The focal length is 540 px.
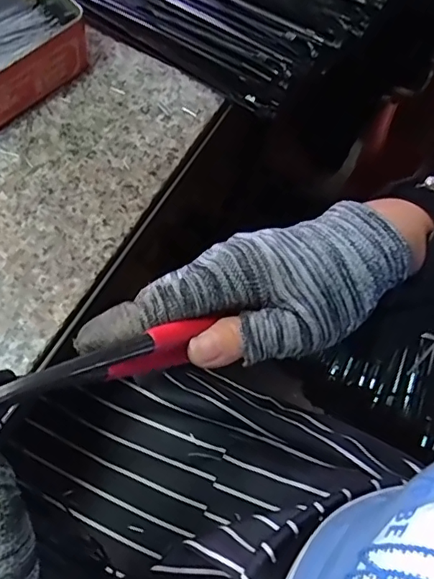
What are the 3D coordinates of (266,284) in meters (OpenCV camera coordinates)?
(0.021, -0.002, 0.244)

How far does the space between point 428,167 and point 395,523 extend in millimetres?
1253

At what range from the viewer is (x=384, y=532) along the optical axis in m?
0.269

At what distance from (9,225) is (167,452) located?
9.13 inches

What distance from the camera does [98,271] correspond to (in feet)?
1.158

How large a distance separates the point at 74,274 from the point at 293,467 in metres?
0.246

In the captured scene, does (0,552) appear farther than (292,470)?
No

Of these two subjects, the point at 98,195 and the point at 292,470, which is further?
the point at 292,470

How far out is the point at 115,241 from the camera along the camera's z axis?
0.362m

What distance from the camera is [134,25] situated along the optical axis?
0.441 m

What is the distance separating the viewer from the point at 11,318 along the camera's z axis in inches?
12.97

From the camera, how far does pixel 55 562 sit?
426 mm

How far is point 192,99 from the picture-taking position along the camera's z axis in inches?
16.53

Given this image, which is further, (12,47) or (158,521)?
(158,521)

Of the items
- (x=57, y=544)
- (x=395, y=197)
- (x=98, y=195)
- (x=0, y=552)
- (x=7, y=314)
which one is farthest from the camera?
(x=57, y=544)

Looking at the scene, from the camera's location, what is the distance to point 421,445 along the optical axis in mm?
1103

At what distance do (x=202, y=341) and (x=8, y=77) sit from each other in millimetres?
244

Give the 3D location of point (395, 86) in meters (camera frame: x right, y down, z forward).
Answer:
(0.369, -0.427, 1.183)

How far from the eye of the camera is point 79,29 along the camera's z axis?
0.383 metres

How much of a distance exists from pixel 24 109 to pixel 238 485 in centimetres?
34.2

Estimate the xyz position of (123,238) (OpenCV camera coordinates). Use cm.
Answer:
(-6.5, -3.5, 36.4)

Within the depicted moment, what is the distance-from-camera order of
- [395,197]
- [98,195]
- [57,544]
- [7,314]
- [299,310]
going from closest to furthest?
[299,310] → [395,197] → [7,314] → [98,195] → [57,544]

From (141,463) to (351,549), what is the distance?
22.1 cm
